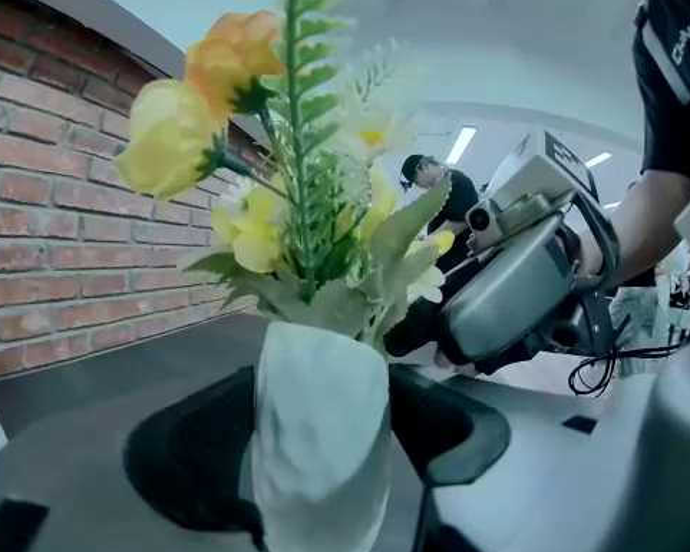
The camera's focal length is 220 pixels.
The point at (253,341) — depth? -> About 51.8cm.
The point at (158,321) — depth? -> About 43.9cm.
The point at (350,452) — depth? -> About 6.7cm.
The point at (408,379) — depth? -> About 7.6cm.
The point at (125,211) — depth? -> About 33.0cm.
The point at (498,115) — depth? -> About 126.1cm.
